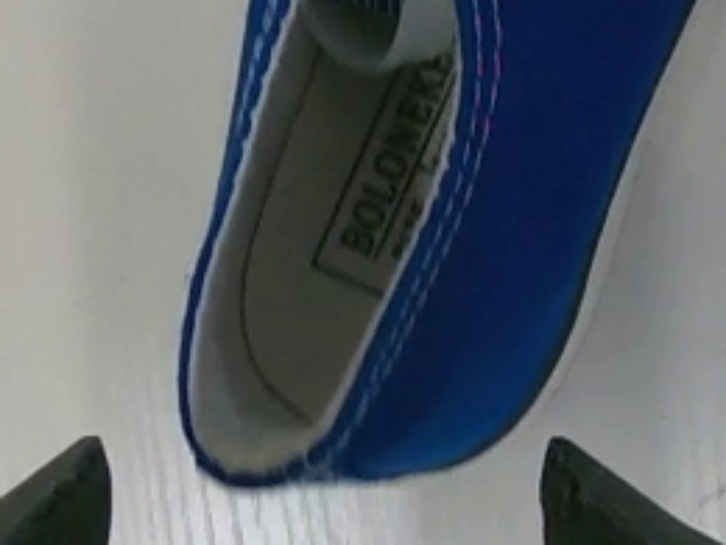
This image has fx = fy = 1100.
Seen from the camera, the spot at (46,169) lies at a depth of 23.3 cm.
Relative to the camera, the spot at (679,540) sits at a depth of 10.5 cm.
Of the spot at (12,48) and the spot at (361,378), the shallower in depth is the spot at (361,378).
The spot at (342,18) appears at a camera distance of 15.7 cm.
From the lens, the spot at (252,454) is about 14.0 cm away.
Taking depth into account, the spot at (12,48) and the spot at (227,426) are 13.0 cm apart.
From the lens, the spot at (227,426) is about 14.1 cm away.
